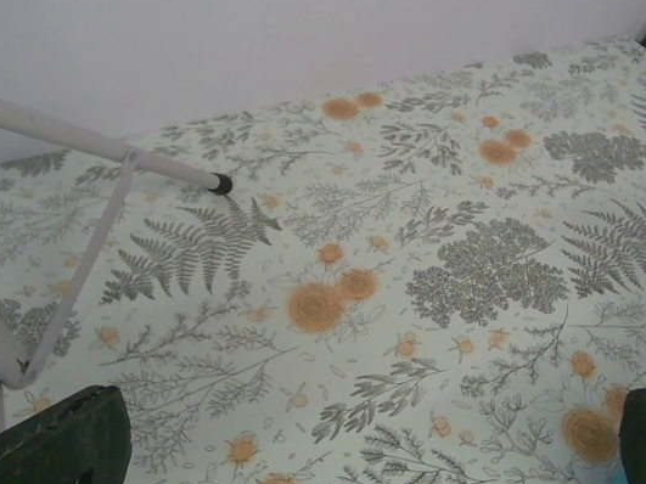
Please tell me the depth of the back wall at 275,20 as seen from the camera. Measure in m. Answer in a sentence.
The distance from the camera to the back wall at 275,20 is 0.517 m.
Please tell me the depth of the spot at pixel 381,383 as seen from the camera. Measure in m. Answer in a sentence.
The distance from the camera to the spot at pixel 381,383 is 0.381 m.
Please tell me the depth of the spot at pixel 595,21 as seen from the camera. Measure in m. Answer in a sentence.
The distance from the camera to the spot at pixel 595,21 is 0.710 m.
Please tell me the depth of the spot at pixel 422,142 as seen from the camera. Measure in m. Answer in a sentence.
The distance from the camera to the spot at pixel 422,142 is 0.561 m.
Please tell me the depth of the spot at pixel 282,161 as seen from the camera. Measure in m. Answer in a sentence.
The distance from the camera to the spot at pixel 282,161 is 0.531 m.
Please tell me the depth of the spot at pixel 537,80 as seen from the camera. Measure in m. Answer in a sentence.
The distance from the camera to the spot at pixel 537,80 is 0.657 m.
